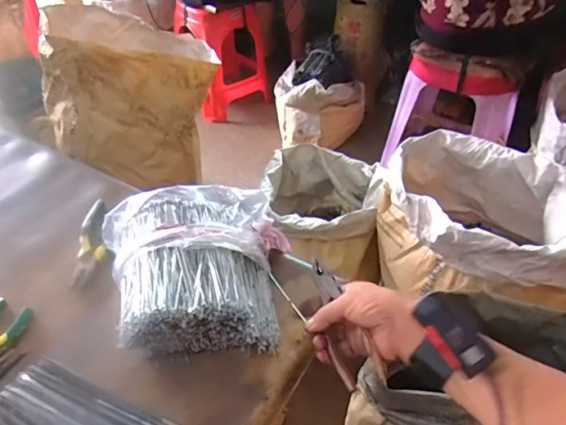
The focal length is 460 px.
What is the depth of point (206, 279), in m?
0.503
